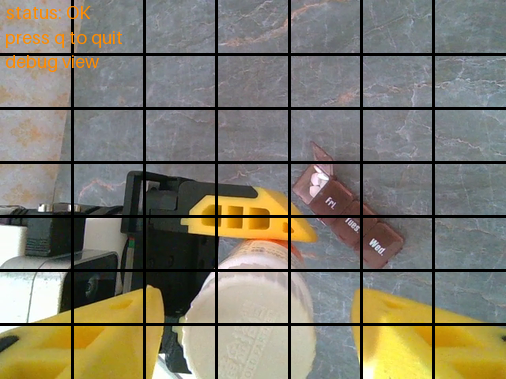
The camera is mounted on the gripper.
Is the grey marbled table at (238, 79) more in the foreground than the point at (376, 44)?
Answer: no
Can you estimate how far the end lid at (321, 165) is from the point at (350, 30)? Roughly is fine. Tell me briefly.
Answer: I'd say 138 millimeters.
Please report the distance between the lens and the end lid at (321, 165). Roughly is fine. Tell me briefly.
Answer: Estimated at 294 millimeters.
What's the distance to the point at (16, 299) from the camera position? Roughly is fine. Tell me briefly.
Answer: It's roughly 97 millimeters from the lens.
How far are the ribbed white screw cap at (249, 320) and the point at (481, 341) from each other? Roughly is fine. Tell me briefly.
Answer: It's about 55 millimeters.
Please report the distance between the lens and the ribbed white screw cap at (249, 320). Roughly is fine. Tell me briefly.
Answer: 89 millimeters.
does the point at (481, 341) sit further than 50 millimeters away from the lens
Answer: yes
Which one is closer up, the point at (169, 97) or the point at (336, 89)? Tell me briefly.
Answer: The point at (336, 89) is closer.
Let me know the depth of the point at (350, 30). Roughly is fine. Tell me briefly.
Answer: Around 303 millimeters.
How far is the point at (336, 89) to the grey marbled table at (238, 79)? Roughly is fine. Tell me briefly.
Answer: My estimate is 127 millimeters.
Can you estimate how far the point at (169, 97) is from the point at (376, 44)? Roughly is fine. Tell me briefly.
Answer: About 287 millimeters apart.
